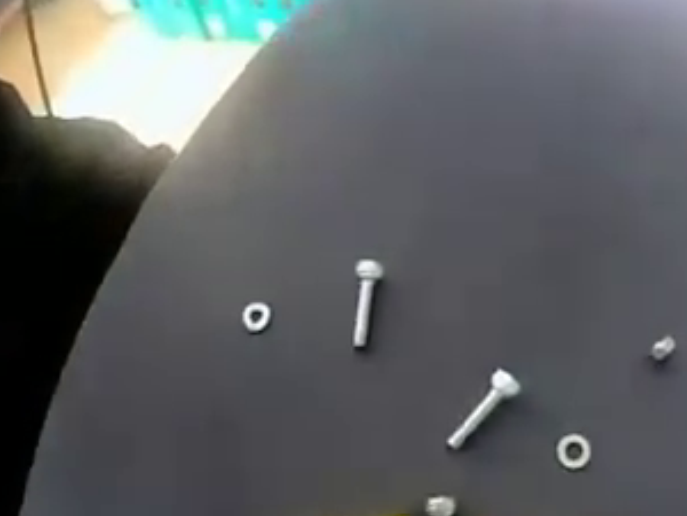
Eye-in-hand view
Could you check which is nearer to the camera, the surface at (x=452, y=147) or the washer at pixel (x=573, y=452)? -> The washer at pixel (x=573, y=452).
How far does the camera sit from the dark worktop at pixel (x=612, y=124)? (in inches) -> 6.4 in.
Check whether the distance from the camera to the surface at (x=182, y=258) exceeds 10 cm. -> Yes.
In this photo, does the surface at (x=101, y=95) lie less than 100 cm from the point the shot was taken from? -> No.
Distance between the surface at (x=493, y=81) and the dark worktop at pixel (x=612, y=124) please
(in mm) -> 50 mm.
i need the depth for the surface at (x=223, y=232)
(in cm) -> 17.0 cm.
